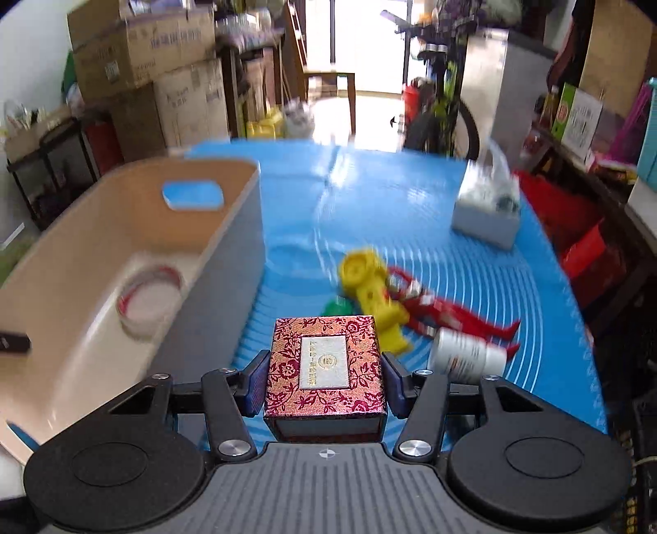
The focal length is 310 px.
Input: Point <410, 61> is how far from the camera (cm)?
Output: 228.0 cm
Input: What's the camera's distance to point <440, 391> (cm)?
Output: 8.1 cm
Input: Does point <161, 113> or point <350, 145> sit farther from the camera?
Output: point <161, 113>
